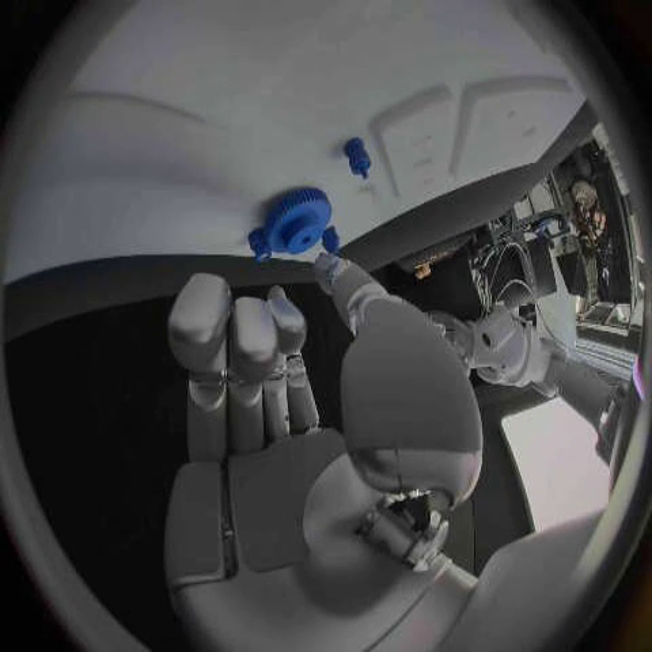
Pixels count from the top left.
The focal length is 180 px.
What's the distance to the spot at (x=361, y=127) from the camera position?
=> about 0.082 meters
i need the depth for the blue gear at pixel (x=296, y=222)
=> about 0.134 meters
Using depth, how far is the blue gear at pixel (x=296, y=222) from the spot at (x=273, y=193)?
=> about 0.026 meters
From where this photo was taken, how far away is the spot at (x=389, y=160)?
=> about 0.109 meters
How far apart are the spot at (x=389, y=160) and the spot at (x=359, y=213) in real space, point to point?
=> about 0.084 meters
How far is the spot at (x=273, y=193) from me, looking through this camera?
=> about 0.117 meters
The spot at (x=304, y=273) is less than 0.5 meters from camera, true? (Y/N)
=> Y
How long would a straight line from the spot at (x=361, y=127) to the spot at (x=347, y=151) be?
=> about 0.017 meters
